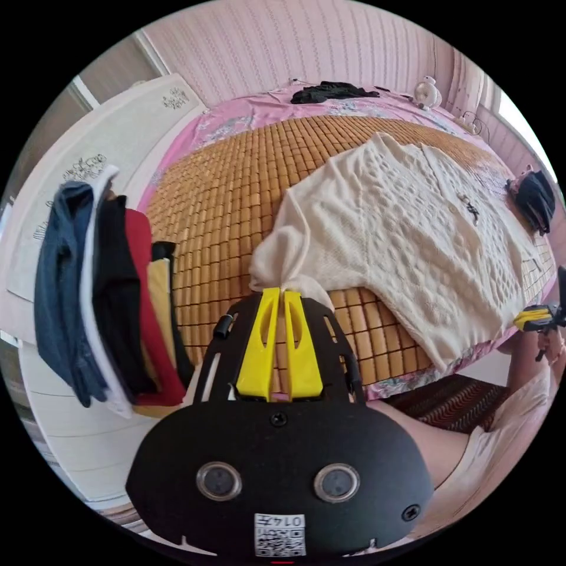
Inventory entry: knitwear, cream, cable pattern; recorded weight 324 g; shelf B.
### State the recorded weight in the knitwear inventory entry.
324 g

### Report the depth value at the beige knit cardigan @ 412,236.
24.8 cm.

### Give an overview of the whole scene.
A fisheye view shows a bed with a pink floral sheet and a brown slatted mat, with a cream cable-knit garment laid out on top. Folded dark and colored fabrics are at the left, and a dark piece of cloth lies at the far edge of the bed near a pink striped wall. A black gripper with yellow tips is in the foreground, and part of a second yellow-tipped gripper shows at the right edge.

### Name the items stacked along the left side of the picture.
They are folded clothes or fabrics in blue, white, black, red and tan.

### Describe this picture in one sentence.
A black gripper with yellow fingertips is at the sleeve of a cream knit garment spread on a bed covered with a brown slatted mat.

